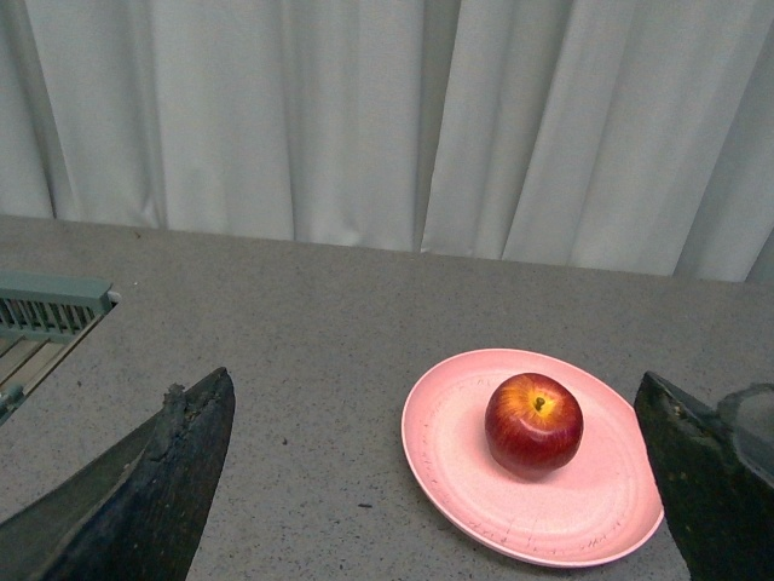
To reach the apple at pixel x=533, y=423, the hand has to go right.
Moving straight along its axis, the tool tip reaches the level of the apple at pixel x=533, y=423 after 20.2 centimeters.
